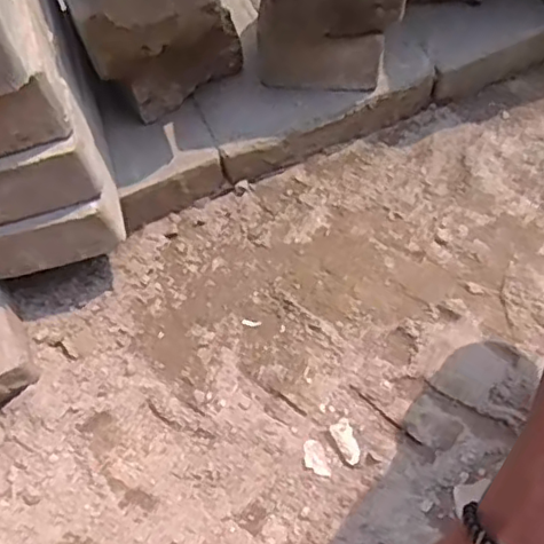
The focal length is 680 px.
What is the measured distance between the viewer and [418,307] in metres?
0.563

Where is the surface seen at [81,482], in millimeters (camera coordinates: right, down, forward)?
(-145, 162, 520)

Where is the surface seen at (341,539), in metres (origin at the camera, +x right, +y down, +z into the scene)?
(0.050, 0.191, 0.482)

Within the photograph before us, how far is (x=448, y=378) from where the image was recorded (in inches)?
21.16

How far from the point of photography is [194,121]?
0.587 m

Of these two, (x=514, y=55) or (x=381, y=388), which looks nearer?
(x=381, y=388)

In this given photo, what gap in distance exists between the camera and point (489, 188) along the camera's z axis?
60.9cm

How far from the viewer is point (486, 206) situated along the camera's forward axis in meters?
0.602

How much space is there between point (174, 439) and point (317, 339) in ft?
0.457

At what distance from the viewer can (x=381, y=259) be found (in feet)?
1.921

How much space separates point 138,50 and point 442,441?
0.374 metres

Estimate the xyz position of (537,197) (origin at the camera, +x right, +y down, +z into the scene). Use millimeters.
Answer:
(236, -66, 601)

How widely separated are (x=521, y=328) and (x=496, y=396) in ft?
0.212

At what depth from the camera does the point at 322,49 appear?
0.553 metres

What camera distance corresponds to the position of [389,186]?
0.613 meters

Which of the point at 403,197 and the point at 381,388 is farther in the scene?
the point at 403,197

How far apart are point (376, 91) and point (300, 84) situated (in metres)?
0.066

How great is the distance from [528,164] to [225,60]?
0.941ft

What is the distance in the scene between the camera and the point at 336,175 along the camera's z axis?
2.036 feet

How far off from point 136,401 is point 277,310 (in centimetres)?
13.7
